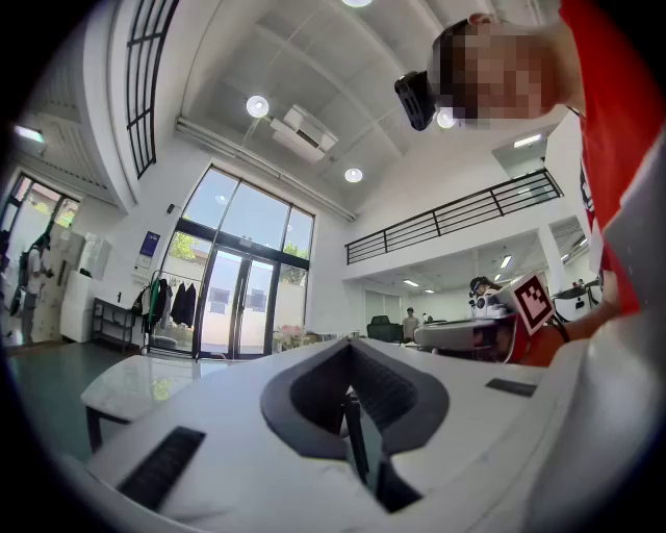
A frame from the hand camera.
1. What's the range from the camera to the spot at 437,140?
[A] 2.54 m
[B] 3.97 m
B
2. How much distance separates the camera from the spot at 309,315?
[A] 4.41 m
[B] 2.20 m
A
3. Please report the distance between the lens and the spot at 202,256.
[A] 3.05 m
[B] 1.47 m
A
4. From the camera, how far is the spot at 305,145?
[A] 7.60 m
[B] 15.49 m
[C] 3.73 m
C
5. How far does the camera sit from the spot at 393,327?
[A] 2.85 m
[B] 5.40 m
A
